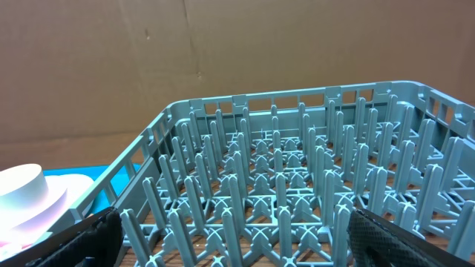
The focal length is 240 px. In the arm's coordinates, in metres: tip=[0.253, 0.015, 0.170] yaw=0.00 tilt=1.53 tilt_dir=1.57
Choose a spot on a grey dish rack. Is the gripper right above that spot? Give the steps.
Grey dish rack: at (297, 178)
Spot straight below the gripper: below the image
Offset right in the image ≈ 0.075 m
Offset up in the image ≈ 0.232 m
Image right, in the arm's axes = (cos(yaw), sin(yaw)) = (cos(0.00), sin(0.00)) = (1.000, 0.000)
Image up, in the arm's axes = (-sin(yaw), cos(yaw)) = (0.000, 1.000)
Move = offset right × image right + offset up × image up = 0.075 × (1.000, 0.000) + 0.232 × (0.000, 1.000) = (0.075, 0.232) m
Goal = tip + move = (0.253, 0.015) + (0.075, 0.232) = (0.328, 0.247) m
Distance to move = √(0.075² + 0.232²) = 0.244 m
Lined up (within 0.02 m)? 0.244 ≥ 0.02, so no
